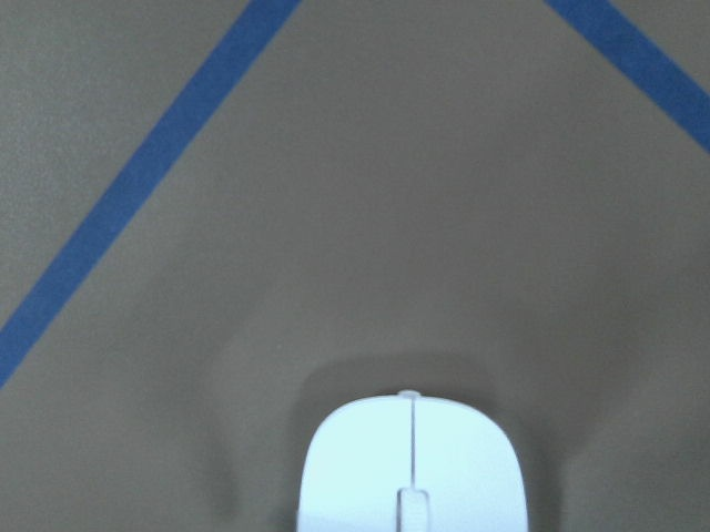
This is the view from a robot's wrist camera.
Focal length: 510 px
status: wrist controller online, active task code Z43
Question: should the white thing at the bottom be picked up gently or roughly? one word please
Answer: gently

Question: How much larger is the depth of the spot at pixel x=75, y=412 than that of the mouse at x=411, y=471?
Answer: 0.025 metres.

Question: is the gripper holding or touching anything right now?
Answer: no gripper fingers are in view, so i can't tell.

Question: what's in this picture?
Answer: a white computer mouse sits at the bottom of the view on a grey surface with two strips of blue tape.

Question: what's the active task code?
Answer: it's Z43

